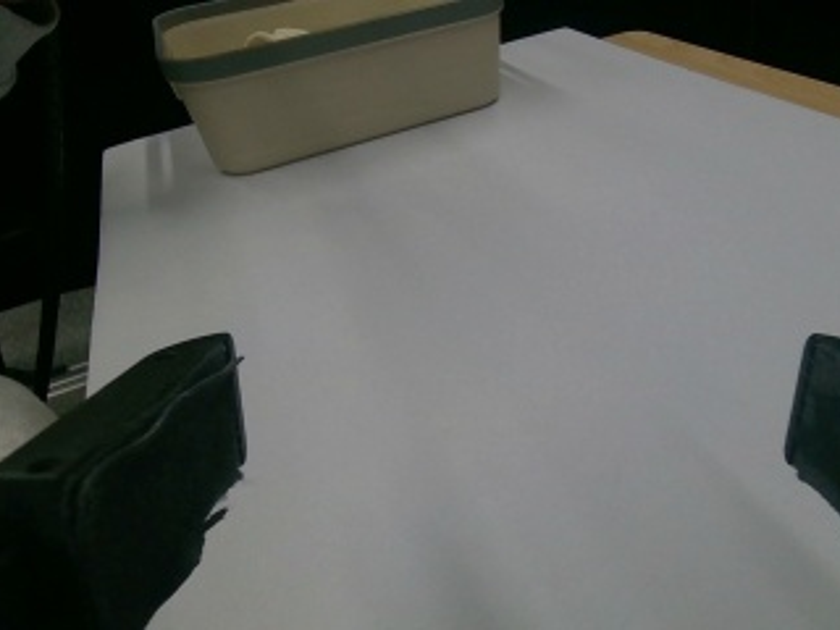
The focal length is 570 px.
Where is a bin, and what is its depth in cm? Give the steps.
Position in the image: (332, 80)
Edge pixels: (171, 87), (497, 87)
Apparent size = 497 - 171 = 326 px
Physical size ≈ 24.7 cm
Depth = focal length * physical size / apparent size = 570 * 24.7 / 326 = 43.2 cm
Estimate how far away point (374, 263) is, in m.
0.33
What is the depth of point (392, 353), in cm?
27.0
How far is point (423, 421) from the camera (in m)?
0.24
